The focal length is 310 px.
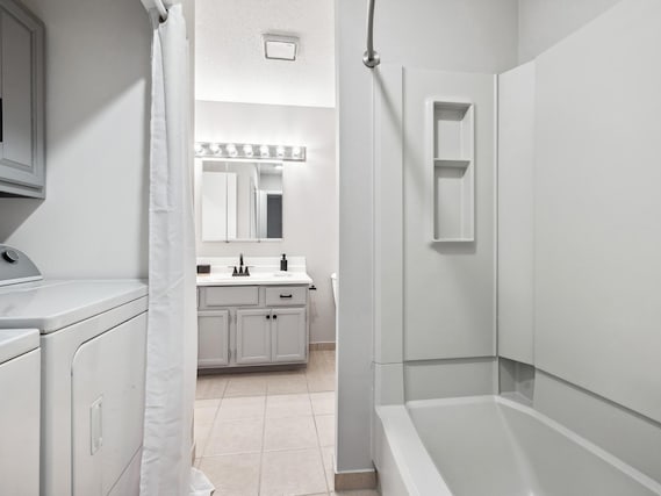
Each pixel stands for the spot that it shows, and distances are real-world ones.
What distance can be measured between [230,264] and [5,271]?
2070 mm

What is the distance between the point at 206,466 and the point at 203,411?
0.59 meters

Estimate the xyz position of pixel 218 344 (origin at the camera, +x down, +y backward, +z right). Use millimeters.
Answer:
(828, -2682, -962)

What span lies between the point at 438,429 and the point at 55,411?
1.37 m

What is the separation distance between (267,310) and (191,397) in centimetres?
139

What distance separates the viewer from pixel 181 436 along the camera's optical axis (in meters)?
1.17

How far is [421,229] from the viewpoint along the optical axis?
1451 mm

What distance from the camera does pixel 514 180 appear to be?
4.76ft

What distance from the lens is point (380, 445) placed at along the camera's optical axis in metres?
1.35

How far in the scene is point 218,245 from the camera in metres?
3.21

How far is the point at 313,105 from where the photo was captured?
130 inches

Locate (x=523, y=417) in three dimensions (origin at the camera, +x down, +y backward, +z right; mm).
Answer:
(739, -1386, 838)

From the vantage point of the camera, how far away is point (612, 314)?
1.09 meters

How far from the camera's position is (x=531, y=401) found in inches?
58.3

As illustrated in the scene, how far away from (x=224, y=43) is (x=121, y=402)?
7.68ft

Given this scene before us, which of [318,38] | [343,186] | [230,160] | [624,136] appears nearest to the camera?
[624,136]

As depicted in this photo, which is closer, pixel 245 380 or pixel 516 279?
pixel 516 279

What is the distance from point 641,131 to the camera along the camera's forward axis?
990 mm

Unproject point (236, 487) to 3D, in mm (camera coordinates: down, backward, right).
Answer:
(1146, -1498, -453)

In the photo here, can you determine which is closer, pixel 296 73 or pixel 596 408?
pixel 596 408

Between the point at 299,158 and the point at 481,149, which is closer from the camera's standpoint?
the point at 481,149

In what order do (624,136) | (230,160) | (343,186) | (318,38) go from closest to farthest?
(624,136), (343,186), (318,38), (230,160)

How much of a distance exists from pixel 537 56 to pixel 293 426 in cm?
239
